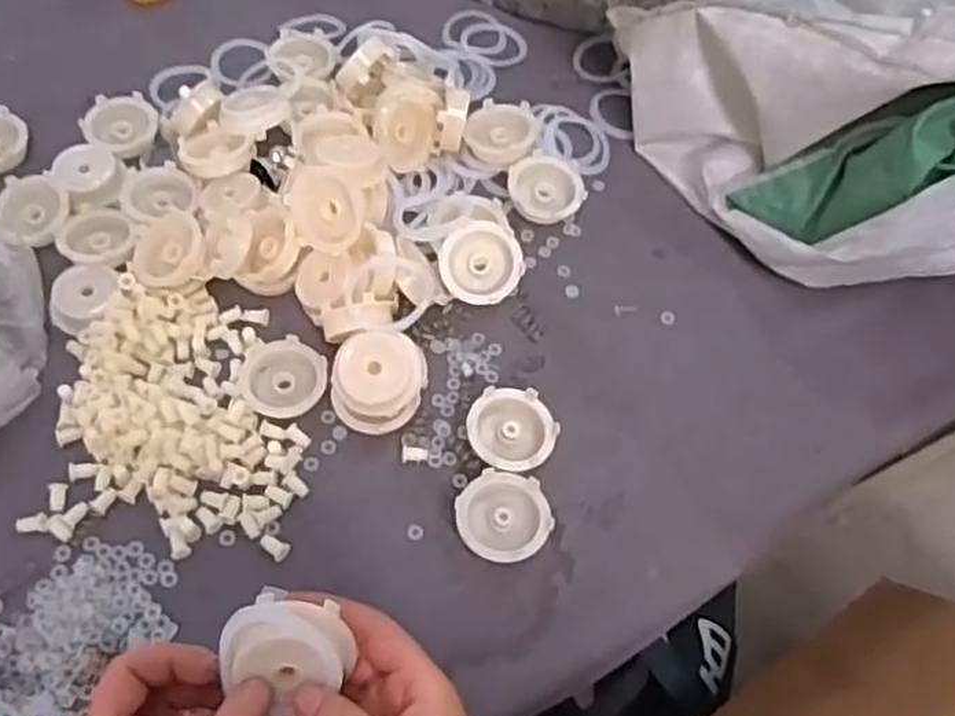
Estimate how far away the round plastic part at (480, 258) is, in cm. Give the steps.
Edge pixels: (437, 262), (524, 263)
Actual size ≈ 5.8 cm
Apparent size = √((524 − 437)² + (263 − 262)²) = 87 px
Focal length ≈ 830 px
Distance from the camera = focal length × actual size ÷ apparent size = 830 × 5.8 ÷ 87 = 55.3 cm
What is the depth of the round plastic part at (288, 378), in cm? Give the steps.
Edge pixels: (237, 379), (327, 378)
Actual size ≈ 5.7 cm
Apparent size = √((327 − 237)² + (379 − 378)²) = 90 px
Distance from the camera = focal length × actual size ÷ apparent size = 830 × 5.7 ÷ 90 = 52.6 cm
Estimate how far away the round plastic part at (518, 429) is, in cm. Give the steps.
Edge pixels: (465, 429), (560, 429)
Actual size ≈ 5.8 cm
Apparent size = 560 − 465 = 95 px
Distance from the camera = focal length × actual size ÷ apparent size = 830 × 5.8 ÷ 95 = 50.7 cm
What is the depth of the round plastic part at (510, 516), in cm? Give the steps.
Edge pixels: (454, 518), (554, 519)
Actual size ≈ 5.9 cm
Apparent size = √((554 − 454)² + (519 − 518)²) = 100 px
Distance from the camera = focal length × actual size ÷ apparent size = 830 × 5.9 ÷ 100 = 49.0 cm
